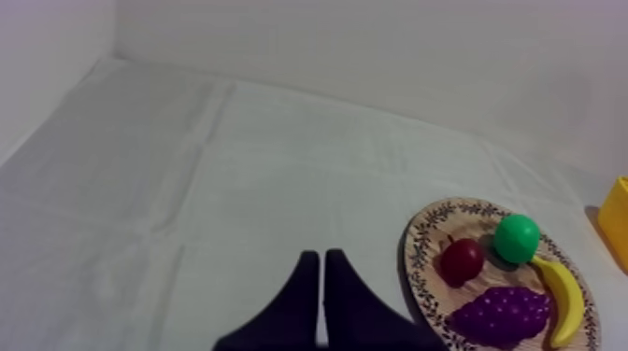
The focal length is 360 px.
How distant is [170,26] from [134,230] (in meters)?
0.446

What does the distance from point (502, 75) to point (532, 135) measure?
0.612ft

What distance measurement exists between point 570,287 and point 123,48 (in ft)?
2.804

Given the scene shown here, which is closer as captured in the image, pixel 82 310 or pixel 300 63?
pixel 82 310

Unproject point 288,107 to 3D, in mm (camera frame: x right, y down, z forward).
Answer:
(-44, -122, 617)

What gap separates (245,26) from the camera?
613 mm

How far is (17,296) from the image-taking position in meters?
0.224

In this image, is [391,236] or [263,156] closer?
[391,236]

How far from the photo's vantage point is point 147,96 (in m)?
0.534

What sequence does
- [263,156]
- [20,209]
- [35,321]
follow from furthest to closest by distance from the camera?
[263,156] > [20,209] > [35,321]

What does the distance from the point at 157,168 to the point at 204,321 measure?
21.3 cm

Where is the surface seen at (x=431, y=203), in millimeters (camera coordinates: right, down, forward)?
(168, 35, 499)

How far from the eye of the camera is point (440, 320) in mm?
321

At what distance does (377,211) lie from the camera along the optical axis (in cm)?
45.5

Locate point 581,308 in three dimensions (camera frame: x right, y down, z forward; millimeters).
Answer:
(336, 163, 339)

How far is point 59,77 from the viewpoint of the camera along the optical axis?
0.448 metres

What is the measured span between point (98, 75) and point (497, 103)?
2.634ft

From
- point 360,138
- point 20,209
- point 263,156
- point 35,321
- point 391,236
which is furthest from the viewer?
point 360,138

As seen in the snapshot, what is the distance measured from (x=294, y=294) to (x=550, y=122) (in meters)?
0.881

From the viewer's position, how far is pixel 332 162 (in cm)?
51.7

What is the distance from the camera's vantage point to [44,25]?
0.369 metres

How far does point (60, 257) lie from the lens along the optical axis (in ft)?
0.898

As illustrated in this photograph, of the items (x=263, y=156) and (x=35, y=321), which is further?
(x=263, y=156)
